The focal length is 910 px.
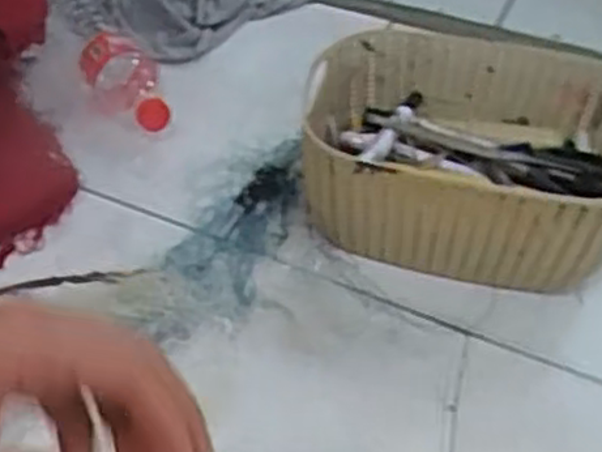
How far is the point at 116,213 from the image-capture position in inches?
30.70

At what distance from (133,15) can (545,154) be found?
0.478 m

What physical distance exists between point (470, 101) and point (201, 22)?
1.047ft

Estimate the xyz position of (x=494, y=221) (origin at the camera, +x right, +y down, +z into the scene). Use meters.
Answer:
(0.133, -0.004, 0.663)

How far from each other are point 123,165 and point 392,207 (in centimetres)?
26.0

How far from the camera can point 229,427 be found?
2.072 ft

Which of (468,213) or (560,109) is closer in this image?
(468,213)

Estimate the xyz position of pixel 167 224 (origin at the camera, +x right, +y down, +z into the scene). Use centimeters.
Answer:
(-11.3, -0.2, 76.9)

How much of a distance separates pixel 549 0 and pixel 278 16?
0.368m

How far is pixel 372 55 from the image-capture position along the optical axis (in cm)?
78.3

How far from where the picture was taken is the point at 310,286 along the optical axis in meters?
0.727

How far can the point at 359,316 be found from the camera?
70.2cm

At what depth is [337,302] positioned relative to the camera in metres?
0.713

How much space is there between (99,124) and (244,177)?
0.177 meters

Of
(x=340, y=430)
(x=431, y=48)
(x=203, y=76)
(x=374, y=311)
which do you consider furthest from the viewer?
(x=203, y=76)

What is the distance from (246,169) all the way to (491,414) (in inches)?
11.42

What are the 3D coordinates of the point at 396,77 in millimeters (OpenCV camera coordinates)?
(82, -130, 808)

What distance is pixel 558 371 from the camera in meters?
0.686

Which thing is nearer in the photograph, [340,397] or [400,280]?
[340,397]

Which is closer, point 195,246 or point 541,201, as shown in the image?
point 541,201

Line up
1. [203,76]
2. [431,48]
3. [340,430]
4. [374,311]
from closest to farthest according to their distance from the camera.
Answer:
[340,430] → [374,311] → [431,48] → [203,76]

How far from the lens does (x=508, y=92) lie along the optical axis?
80.3cm

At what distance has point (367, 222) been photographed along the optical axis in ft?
2.288
